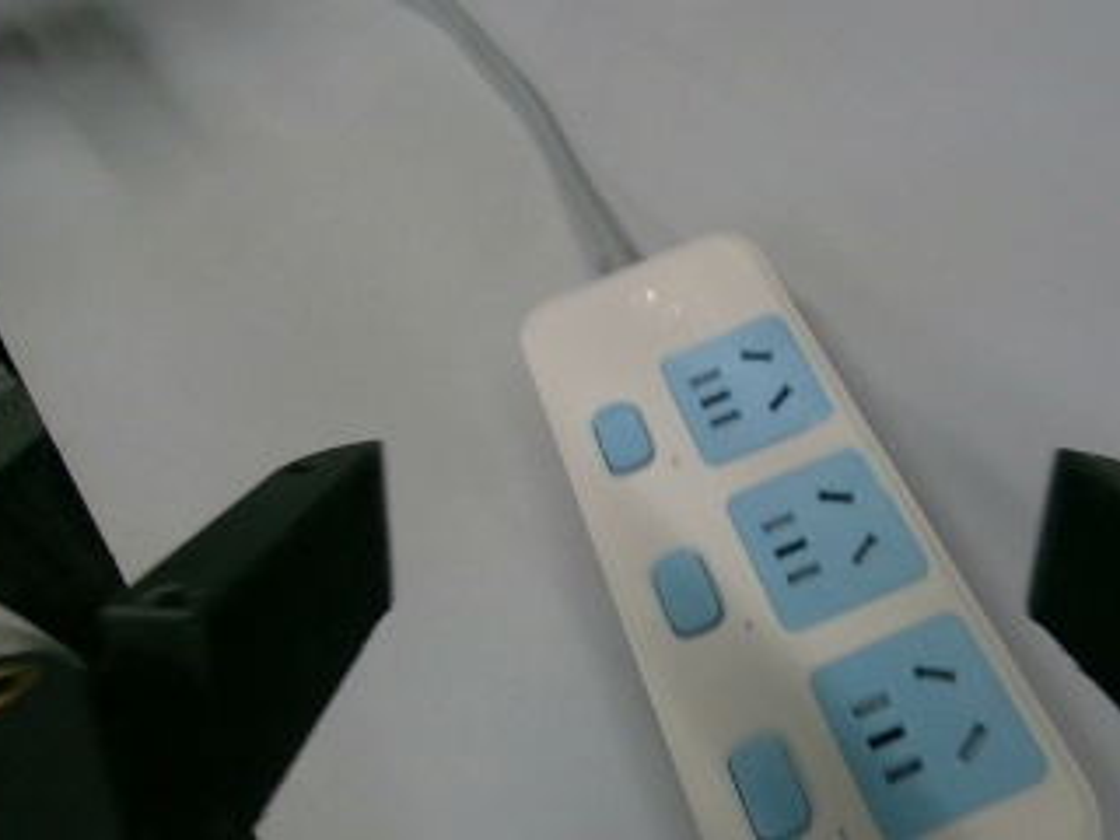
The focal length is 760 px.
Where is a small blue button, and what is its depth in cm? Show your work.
Pixel: (764, 775)
Edges: (744, 798), (796, 778)
Span in pixels = √((796 − 744)² + (798 − 778)²) = 56 px
Real span ≈ 1.1 cm
Distance = focal length × real span ÷ span in pixels = 760 × 1.1 ÷ 56 = 14.9 cm
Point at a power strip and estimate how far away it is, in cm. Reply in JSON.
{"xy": [852, 719], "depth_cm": 14.9}
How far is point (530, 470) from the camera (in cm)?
22.1
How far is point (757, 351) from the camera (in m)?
0.191
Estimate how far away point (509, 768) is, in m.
0.184
